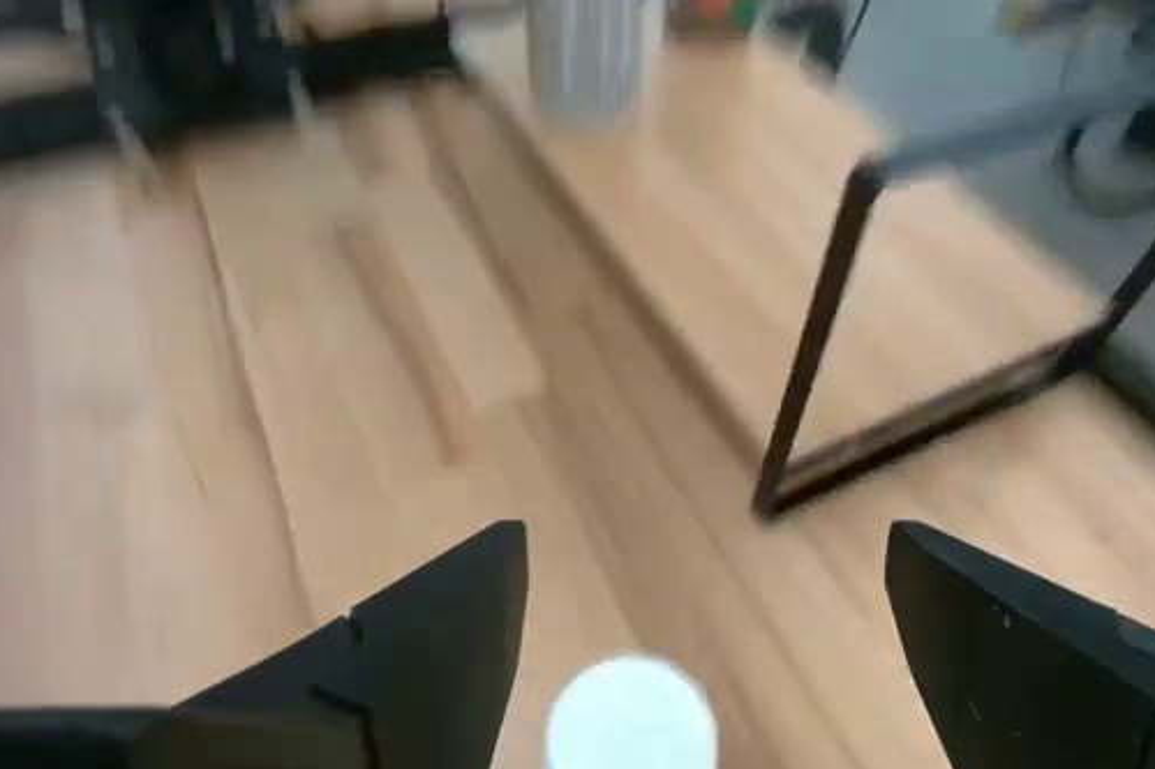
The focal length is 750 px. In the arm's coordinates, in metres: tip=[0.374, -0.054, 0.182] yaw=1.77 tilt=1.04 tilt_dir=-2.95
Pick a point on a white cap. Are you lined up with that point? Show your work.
White cap: pixel (634, 728)
Spot straight below the gripper: (683, 744)
Error right in the picture ≈ -0.013 m
Error up in the picture ≈ 0.004 m
Picture right, in the arm's axes = (cos(yaw), sin(yaw)) = (cos(1.77), sin(1.77)) = (-0.198, 0.980)
Picture up, in the arm's axes = (-sin(yaw), cos(yaw)) = (-0.980, -0.198)
Move = error right · picture right + error up · picture up = -0.013 · (-0.198, 0.980) + 0.004 · (-0.980, -0.198) = (-0.001, -0.014) m
Target = tip + move = (0.374, -0.054) + (-0.001, -0.014) = (0.373, -0.068) m
Distance to move = √((-0.001)² + (-0.014)²) = 0.014 m
Lined up (within 0.02 m)? 0.014 < 0.02, so yes
